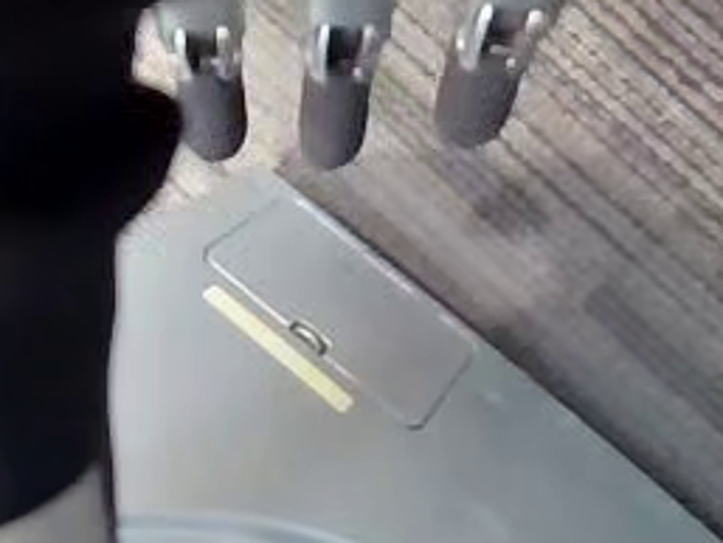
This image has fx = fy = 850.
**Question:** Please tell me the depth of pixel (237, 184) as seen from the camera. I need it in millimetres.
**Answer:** Roughly 561 millimetres from the viewpoint.

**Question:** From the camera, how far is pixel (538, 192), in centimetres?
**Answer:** Looks like 49.5 centimetres.

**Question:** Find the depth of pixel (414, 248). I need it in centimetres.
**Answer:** I'd say 54.8 centimetres.

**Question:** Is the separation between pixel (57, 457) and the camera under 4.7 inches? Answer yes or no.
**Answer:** yes

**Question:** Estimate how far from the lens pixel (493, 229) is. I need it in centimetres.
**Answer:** Depth: 51.7 centimetres.

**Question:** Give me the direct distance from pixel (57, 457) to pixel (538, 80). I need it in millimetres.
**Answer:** About 439 millimetres.

